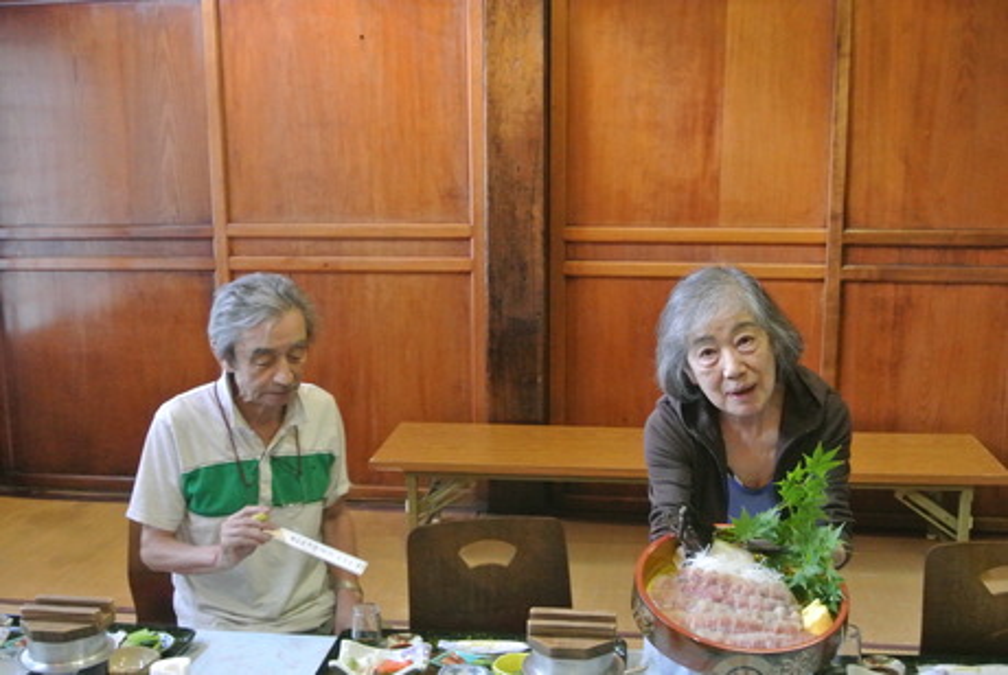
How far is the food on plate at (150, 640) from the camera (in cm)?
152.1
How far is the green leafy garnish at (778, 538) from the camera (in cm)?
135.1
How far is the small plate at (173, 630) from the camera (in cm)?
153.6
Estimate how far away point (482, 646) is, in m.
1.510
